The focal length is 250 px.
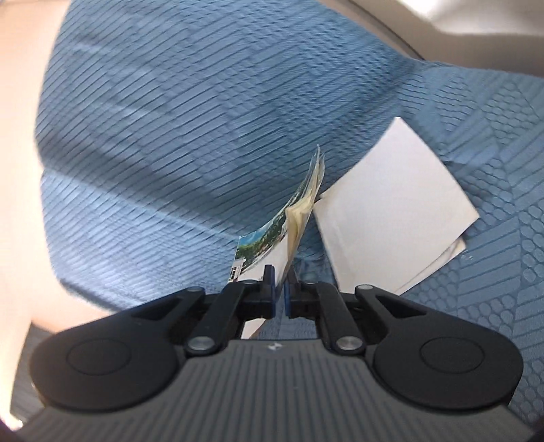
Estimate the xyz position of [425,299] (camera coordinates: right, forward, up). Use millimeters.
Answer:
(146, 205, -86)

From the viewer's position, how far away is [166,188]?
32.0 centimetres

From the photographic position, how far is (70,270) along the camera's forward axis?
41.4 cm

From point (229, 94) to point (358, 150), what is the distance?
0.653 feet

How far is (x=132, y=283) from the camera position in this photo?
0.441m

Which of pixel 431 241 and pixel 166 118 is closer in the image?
pixel 431 241

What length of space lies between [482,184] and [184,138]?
1.116 feet

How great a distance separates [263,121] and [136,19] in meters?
0.231

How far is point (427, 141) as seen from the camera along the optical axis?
25.0cm

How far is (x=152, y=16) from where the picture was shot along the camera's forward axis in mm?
219

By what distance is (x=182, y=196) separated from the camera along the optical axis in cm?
32.8

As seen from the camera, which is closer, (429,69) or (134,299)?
(429,69)

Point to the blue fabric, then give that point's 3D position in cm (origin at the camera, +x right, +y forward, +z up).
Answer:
(203, 119), at (-9.1, 29.3, 11.6)

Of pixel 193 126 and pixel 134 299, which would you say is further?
pixel 134 299

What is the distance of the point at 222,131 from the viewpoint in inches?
11.95

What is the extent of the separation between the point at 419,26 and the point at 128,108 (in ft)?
1.535

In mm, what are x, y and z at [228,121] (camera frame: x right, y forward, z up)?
(-60, 299, 113)

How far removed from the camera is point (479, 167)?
0.180 m
